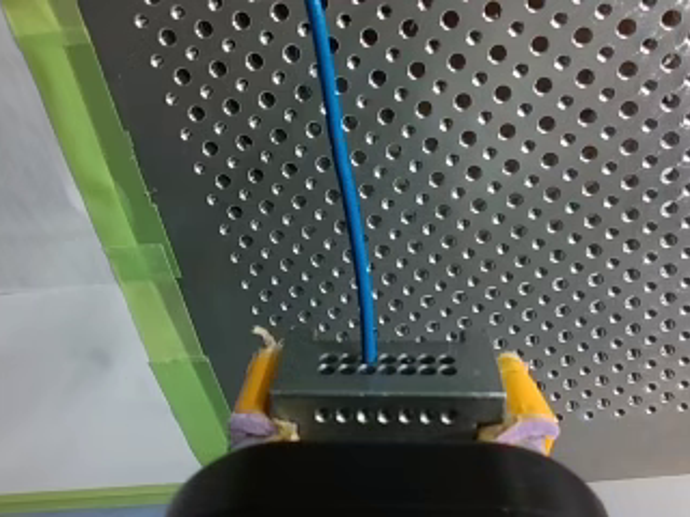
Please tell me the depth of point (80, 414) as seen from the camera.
Around 50.2 cm.
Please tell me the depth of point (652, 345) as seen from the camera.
Around 39.6 cm.
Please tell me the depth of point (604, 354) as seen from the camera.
Around 40.7 cm.
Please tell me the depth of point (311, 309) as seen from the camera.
Around 41.4 cm.
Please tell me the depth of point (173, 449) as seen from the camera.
Around 50.9 cm.
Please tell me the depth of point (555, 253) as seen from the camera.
Around 37.4 cm.
